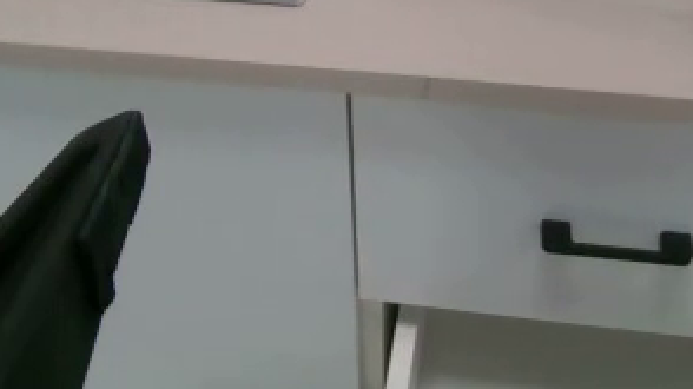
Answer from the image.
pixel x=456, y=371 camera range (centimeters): 78.4
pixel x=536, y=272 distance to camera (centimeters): 58.0
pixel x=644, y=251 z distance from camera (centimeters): 52.2
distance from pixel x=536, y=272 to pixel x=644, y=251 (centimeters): 8.7
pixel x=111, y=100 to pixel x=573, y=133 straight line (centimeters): 31.0
